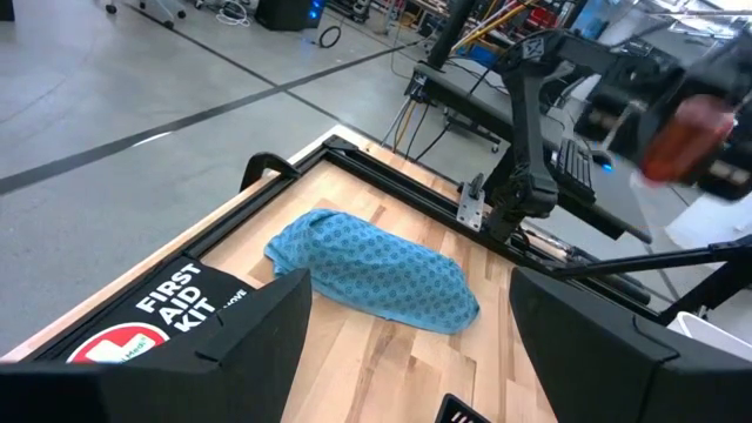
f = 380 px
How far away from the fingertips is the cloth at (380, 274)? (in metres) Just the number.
0.372
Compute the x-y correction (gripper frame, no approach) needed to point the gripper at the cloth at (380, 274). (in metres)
left by 0.011; down by 0.177
